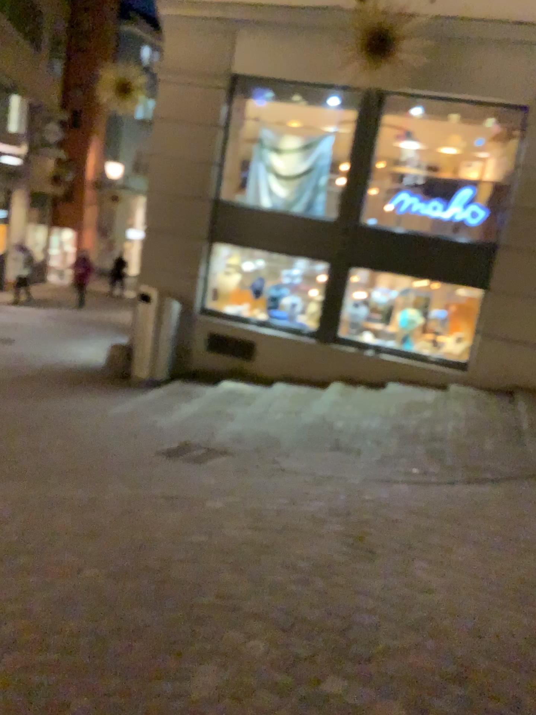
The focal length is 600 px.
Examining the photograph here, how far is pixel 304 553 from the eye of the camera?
9.67 feet

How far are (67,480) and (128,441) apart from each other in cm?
96

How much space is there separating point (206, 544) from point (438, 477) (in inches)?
76.0

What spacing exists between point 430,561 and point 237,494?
1.25 m

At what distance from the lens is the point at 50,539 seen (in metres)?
2.89

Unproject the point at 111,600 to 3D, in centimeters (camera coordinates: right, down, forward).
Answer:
(-61, 99, 239)

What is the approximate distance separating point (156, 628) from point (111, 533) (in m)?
0.85

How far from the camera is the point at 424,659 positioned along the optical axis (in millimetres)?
2164

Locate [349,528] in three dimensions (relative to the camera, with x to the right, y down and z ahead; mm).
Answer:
(446, 969, 3291)

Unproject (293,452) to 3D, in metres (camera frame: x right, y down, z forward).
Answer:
(0.20, 0.79, 4.66)

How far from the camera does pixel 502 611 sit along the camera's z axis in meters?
2.53

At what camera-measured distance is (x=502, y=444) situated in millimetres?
4992

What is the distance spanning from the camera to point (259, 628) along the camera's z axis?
2.29 meters

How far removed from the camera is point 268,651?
2.16 m

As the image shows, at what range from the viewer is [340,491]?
3.87 meters

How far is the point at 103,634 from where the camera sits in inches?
85.7
